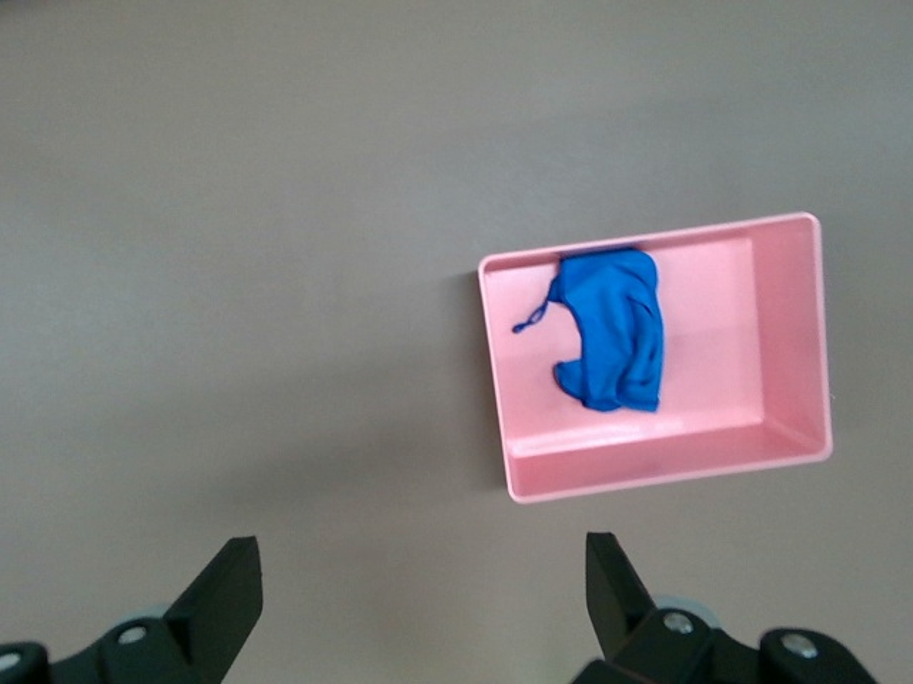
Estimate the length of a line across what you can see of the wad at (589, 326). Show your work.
Actual size ≈ 17.2 cm
Edge pixels: (589, 252), (589, 408)
Apparent size = 408 − 252 = 156 px
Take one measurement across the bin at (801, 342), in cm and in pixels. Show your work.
Actual size ≈ 33.9 cm
Edge pixels: (493, 381), (825, 336)
Apparent size = √((825 − 493)² + (381 − 336)²) = 335 px
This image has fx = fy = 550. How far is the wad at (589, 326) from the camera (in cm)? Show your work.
Distance = focal length × actual size / apparent size = 550 × 17.2 / 156 = 60.6 cm
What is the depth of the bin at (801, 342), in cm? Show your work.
Distance = focal length × actual size / apparent size = 550 × 33.9 / 335 = 55.7 cm
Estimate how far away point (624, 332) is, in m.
0.59
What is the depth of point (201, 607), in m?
0.12
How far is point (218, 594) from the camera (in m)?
0.12
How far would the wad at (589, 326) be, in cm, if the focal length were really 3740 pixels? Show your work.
Distance = focal length × actual size / apparent size = 3740 × 17.2 / 156 = 412.4 cm
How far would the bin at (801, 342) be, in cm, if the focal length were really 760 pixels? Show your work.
Distance = focal length × actual size / apparent size = 760 × 33.9 / 335 = 76.9 cm
